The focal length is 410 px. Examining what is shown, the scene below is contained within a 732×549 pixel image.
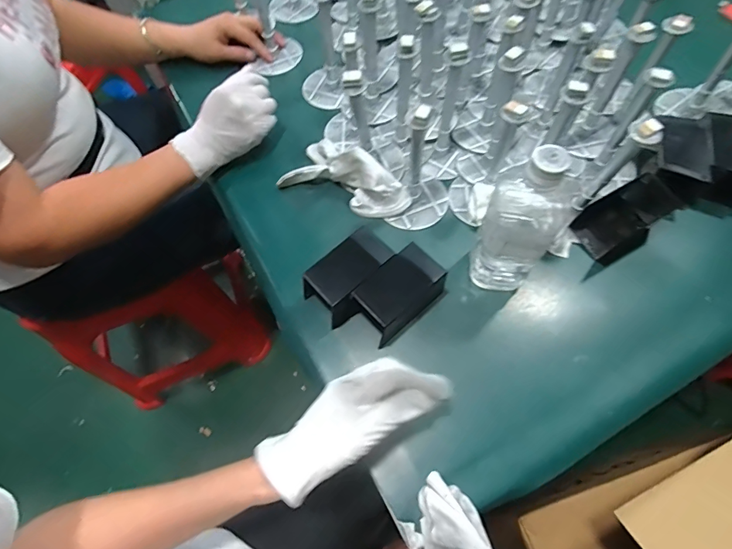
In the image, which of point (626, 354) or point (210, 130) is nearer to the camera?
point (626, 354)

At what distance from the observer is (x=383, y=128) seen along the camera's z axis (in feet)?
2.021

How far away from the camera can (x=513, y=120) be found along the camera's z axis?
42.4 centimetres

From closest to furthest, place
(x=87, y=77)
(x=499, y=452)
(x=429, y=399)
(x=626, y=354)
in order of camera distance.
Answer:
1. (x=429, y=399)
2. (x=499, y=452)
3. (x=626, y=354)
4. (x=87, y=77)

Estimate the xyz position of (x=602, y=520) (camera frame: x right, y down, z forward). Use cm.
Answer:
(40.8, 42.3, 71.1)

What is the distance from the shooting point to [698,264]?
1.658 feet

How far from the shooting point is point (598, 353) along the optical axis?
0.459 metres

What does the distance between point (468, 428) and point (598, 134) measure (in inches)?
17.95

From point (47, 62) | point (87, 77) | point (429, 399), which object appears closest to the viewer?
point (429, 399)

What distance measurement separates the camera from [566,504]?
2.395 ft

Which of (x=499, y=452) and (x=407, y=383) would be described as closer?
(x=407, y=383)

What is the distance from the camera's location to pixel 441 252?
0.518 m

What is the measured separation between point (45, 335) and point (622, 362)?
36.41 inches

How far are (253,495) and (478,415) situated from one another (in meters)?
0.233

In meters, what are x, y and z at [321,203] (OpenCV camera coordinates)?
(-0.061, -0.097, 0.569)

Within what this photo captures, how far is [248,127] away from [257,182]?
7.5 centimetres

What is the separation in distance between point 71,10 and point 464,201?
2.328 feet

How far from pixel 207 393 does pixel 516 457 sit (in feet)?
3.337

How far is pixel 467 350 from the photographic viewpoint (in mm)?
470

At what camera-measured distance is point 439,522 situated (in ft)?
1.138

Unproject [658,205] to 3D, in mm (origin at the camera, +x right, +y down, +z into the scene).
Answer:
(349, -82, 492)

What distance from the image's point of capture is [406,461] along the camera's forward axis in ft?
1.388

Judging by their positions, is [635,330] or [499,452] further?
[635,330]
